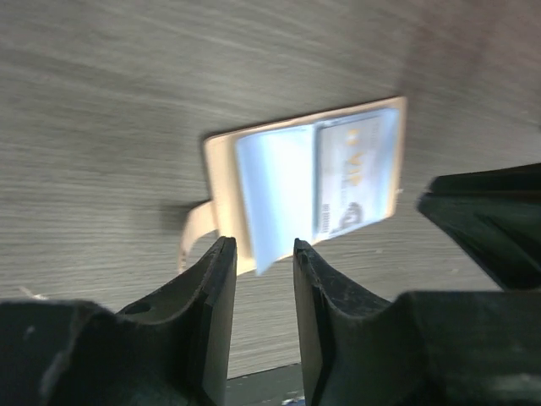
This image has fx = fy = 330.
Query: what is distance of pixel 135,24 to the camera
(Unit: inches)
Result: 6.2
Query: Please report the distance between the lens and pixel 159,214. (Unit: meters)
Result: 0.200
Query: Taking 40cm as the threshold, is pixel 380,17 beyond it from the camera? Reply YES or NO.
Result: NO.
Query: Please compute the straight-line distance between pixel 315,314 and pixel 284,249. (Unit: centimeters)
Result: 16.7
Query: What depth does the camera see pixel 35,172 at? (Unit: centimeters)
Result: 16.1
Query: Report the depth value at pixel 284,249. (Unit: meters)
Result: 0.246
